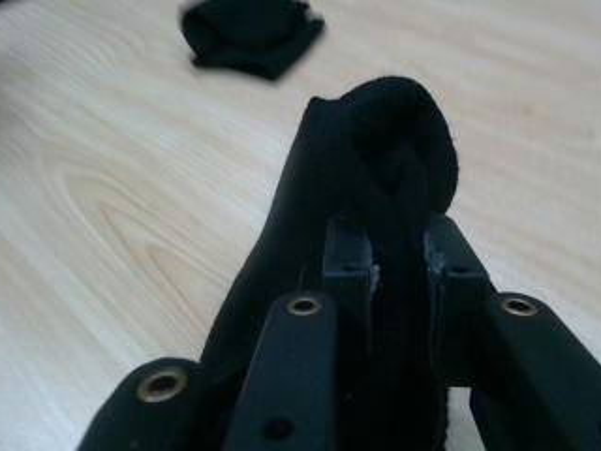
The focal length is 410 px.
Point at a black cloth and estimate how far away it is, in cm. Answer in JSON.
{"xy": [248, 36], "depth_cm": 30.9}
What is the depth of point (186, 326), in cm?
19.0
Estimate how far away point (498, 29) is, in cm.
33.0
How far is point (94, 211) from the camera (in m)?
0.234
